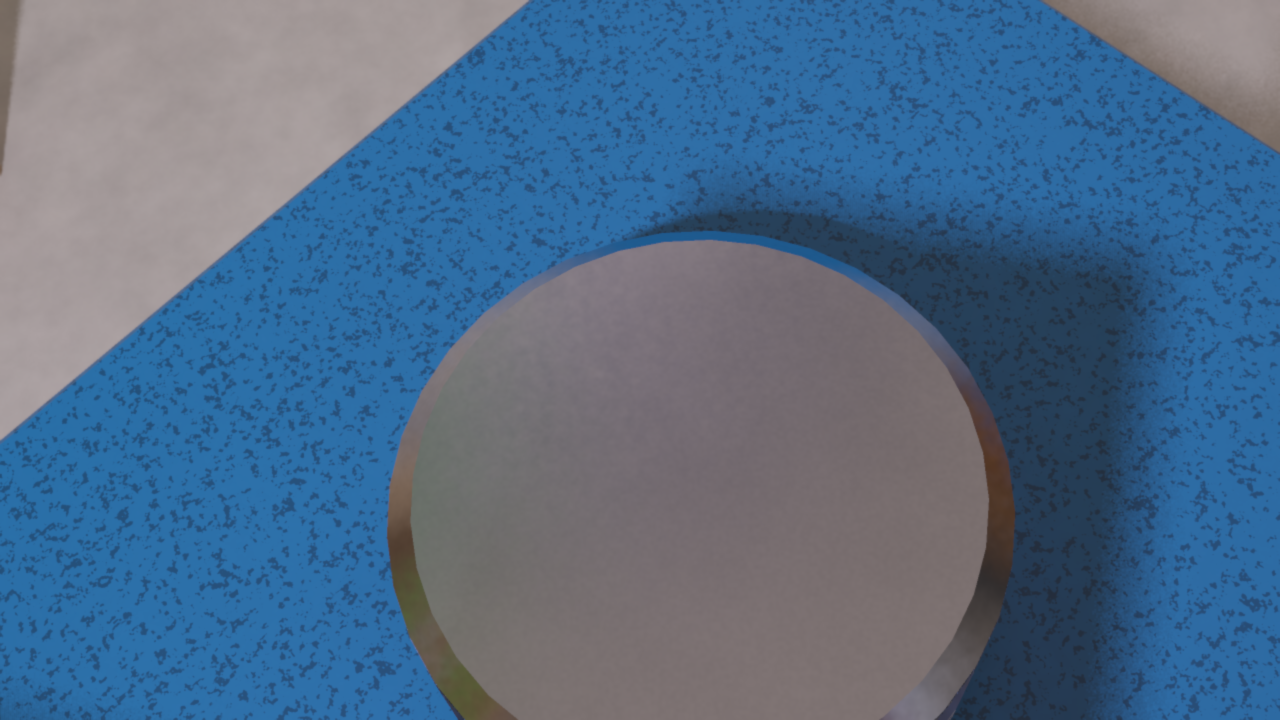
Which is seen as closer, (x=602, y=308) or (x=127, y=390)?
(x=602, y=308)

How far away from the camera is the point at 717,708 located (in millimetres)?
194

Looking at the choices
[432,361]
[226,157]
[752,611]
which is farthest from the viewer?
[226,157]

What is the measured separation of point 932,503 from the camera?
205 mm

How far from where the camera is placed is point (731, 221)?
0.878ft

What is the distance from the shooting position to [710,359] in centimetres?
21.7

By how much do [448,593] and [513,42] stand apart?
0.403ft

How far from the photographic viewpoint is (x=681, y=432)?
21.2cm

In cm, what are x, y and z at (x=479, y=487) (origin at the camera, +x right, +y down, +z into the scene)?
(-2.2, 1.7, 21.0)

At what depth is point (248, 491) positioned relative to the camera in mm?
250

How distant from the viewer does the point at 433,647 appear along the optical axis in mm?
202

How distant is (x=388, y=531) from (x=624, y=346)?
0.135ft

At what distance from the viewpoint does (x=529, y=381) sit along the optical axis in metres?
0.22

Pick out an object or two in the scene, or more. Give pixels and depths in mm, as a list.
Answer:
- can (701,496): 207 mm

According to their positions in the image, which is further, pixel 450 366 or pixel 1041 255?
pixel 1041 255

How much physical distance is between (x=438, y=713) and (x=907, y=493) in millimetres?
78

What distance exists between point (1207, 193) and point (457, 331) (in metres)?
0.13

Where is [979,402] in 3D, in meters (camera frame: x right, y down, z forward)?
(0.047, 0.006, 0.214)
